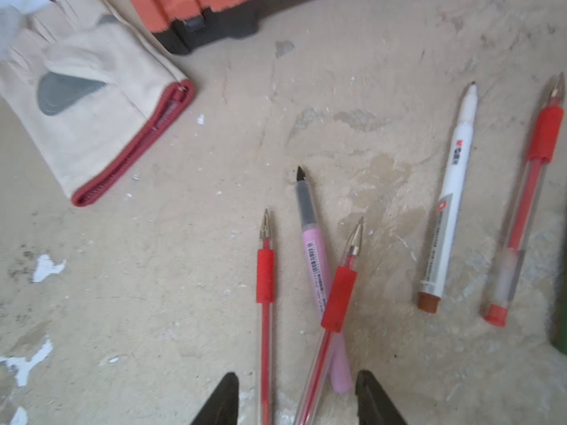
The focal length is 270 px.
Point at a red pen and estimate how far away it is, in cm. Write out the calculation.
Pixel: (551, 114)
Edge pixels: (492, 324), (562, 73)
Apparent size = √((562 - 492)² + (324 - 73)²) = 261 px
Physical size ≈ 13.8 cm
Depth = focal length · physical size / apparent size = 270 · 13.8 / 261 = 14.3 cm
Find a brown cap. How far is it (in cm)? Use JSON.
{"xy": [428, 300], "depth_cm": 13.5}
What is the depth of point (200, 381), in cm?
15.8
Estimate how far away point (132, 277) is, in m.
0.190
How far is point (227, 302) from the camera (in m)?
0.168
